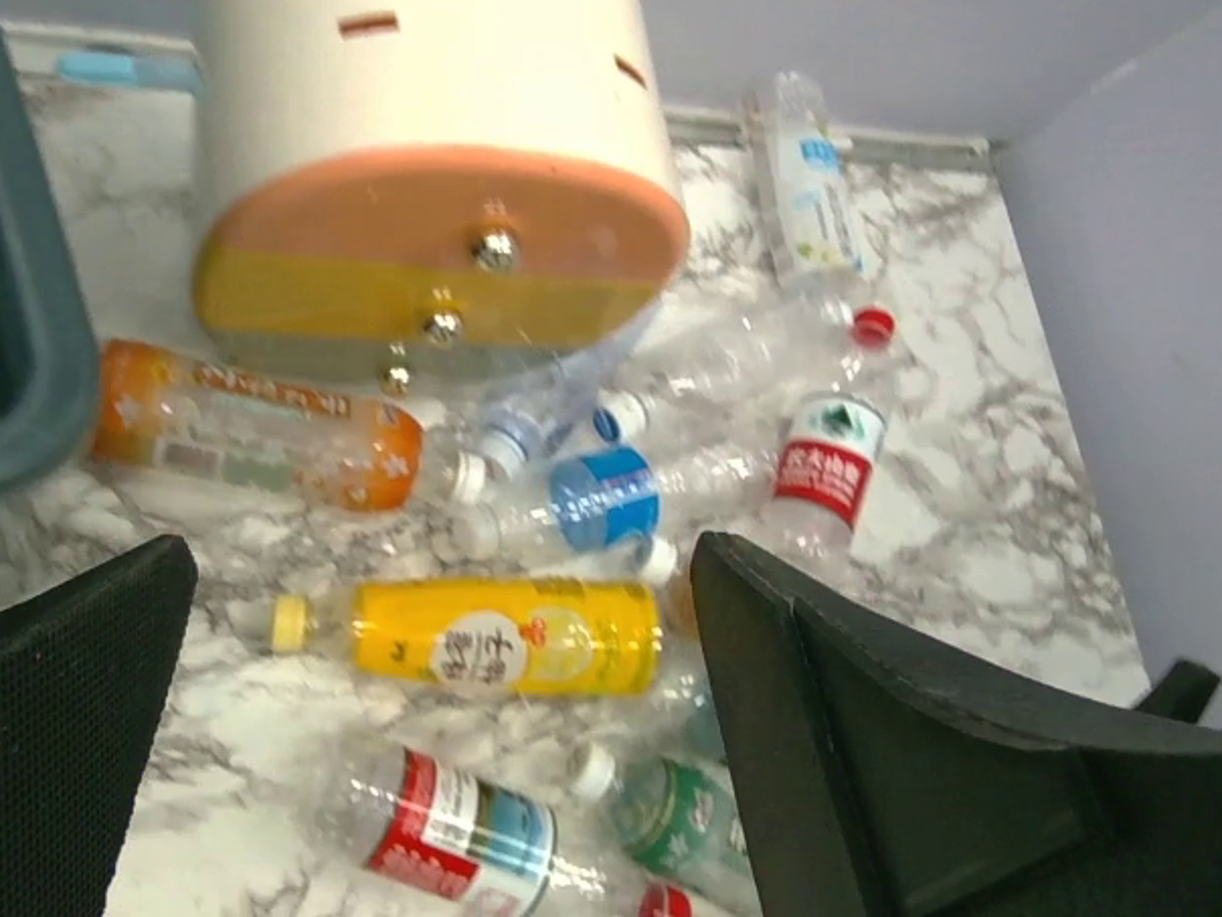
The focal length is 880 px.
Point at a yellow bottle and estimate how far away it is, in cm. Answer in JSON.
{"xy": [478, 634], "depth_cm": 47.2}
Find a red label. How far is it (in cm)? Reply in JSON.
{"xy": [824, 472], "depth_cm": 58.9}
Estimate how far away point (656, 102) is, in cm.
39.2
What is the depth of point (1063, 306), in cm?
82.2
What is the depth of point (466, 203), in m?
0.346
